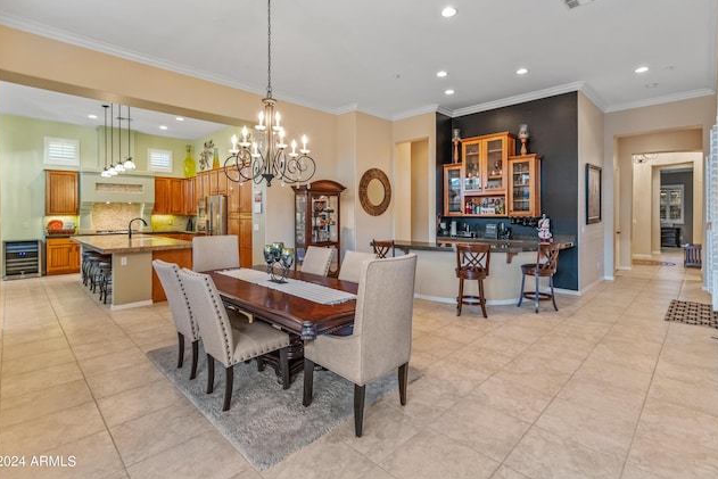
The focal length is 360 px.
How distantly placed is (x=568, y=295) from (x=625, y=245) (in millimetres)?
3742

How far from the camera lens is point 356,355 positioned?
207 centimetres

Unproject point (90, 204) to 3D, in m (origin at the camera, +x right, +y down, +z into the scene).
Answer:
(-5.74, -0.75, 7.73)

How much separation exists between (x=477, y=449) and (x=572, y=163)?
16.3 feet

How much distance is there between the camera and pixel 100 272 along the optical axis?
5.37m

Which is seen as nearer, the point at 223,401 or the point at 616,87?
the point at 223,401

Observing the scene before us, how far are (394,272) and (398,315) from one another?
12.5 inches

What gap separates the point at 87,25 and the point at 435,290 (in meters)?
5.03

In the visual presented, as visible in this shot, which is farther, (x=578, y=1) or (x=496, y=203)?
(x=496, y=203)

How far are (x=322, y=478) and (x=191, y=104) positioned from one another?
454cm

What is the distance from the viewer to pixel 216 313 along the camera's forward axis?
7.38 feet

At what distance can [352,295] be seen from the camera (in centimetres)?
260

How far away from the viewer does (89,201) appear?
7594 millimetres

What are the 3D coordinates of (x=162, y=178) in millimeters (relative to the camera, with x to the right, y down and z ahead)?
(-4775, -1490, 8785)

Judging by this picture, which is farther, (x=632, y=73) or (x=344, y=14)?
(x=632, y=73)

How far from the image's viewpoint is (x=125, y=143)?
8216mm

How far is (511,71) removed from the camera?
4.88 m

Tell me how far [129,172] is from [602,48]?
8.90 metres

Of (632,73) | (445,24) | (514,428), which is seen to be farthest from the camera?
(632,73)

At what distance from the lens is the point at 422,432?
213 centimetres

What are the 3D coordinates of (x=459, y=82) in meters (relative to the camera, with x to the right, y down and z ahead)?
(1.45, -2.28, 5.28)

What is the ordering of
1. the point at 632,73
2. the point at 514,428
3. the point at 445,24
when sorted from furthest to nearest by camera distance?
the point at 632,73, the point at 445,24, the point at 514,428

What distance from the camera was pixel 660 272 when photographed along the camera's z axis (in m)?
7.66
